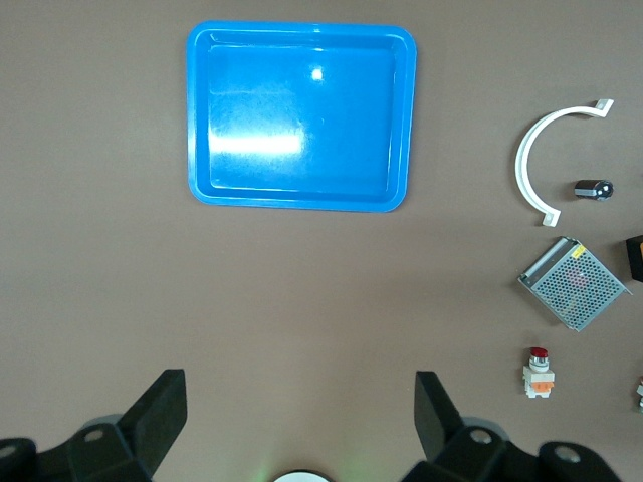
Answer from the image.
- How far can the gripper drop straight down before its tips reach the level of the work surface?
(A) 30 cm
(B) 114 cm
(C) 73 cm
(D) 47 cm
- D
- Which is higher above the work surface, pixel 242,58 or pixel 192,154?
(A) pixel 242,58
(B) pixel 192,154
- B
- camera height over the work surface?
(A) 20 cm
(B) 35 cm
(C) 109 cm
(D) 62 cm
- D
